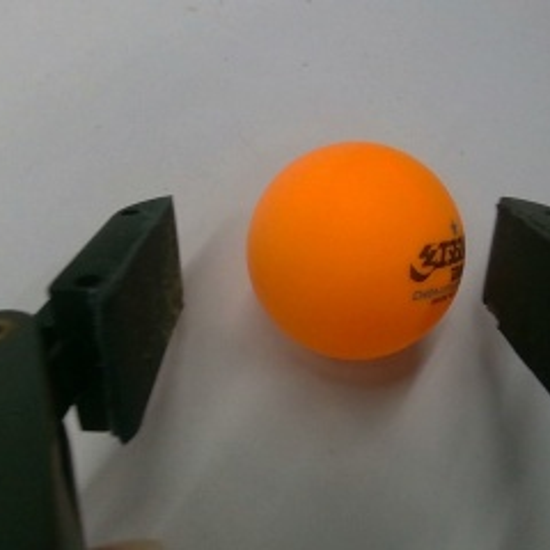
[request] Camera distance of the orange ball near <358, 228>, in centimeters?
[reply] 7.5 cm from the camera.
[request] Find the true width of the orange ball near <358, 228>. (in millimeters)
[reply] About 35 mm, judging by the image.
